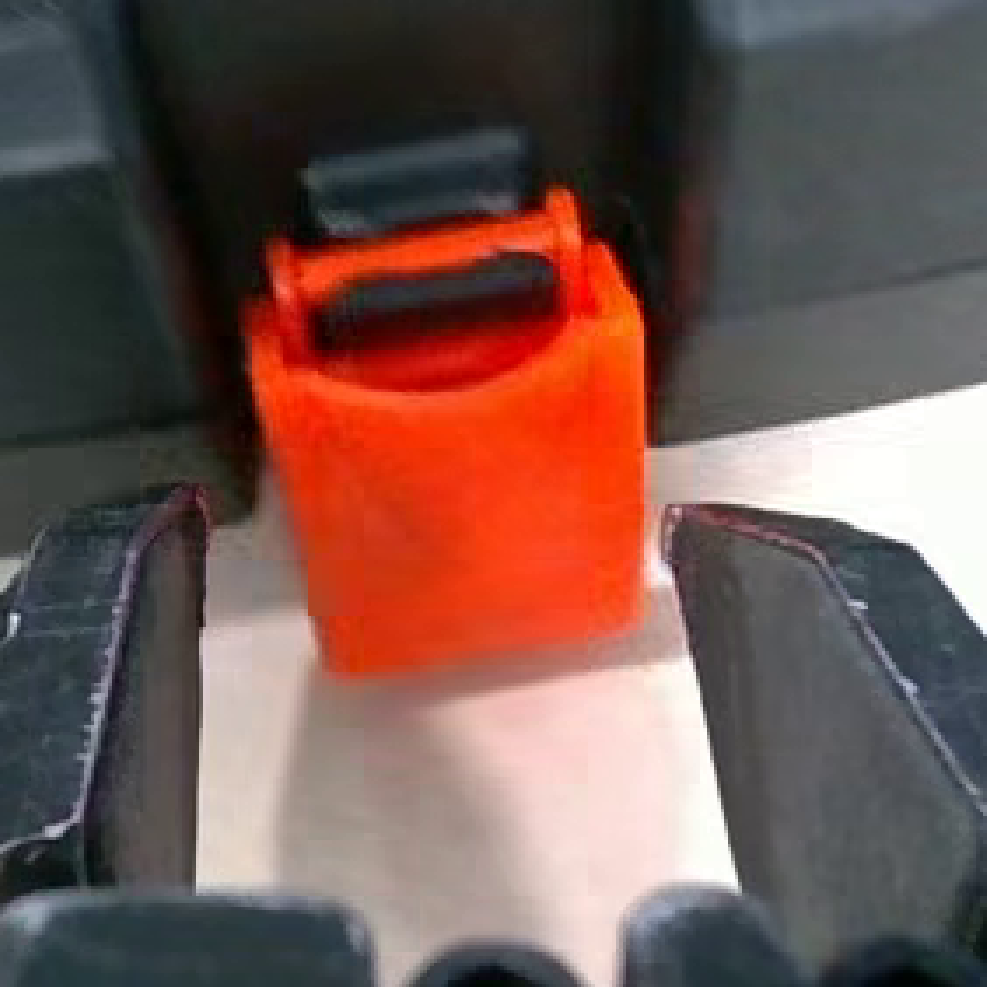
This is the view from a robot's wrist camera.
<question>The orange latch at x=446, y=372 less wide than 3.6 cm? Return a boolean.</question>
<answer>True</answer>
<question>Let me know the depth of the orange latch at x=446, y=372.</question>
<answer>Approx. 9.9 cm.</answer>
